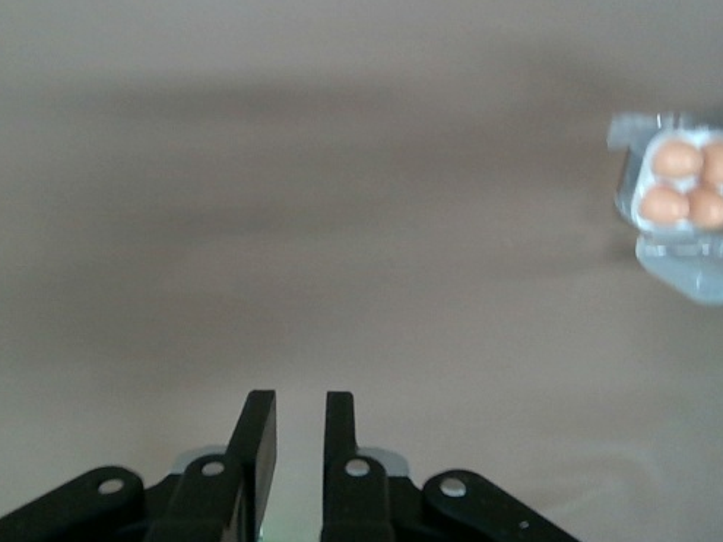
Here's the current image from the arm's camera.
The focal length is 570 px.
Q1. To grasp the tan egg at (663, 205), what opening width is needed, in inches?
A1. 1.8 in

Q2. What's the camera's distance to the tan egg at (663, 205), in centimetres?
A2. 54.1 cm

